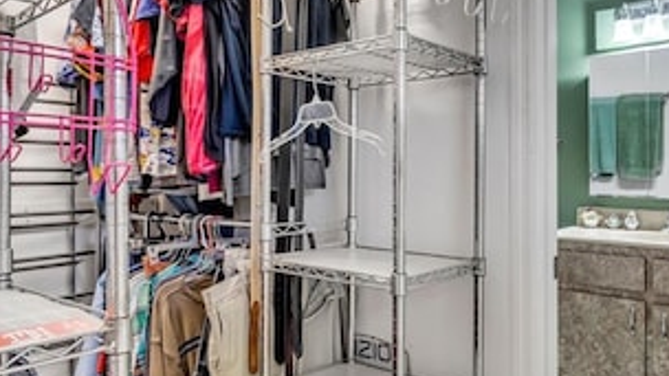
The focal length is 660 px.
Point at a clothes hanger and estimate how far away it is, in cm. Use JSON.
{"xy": [326, 119], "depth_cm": 172.2}
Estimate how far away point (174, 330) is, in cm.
193.4
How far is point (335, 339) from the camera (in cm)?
200.8
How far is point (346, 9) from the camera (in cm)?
202.8
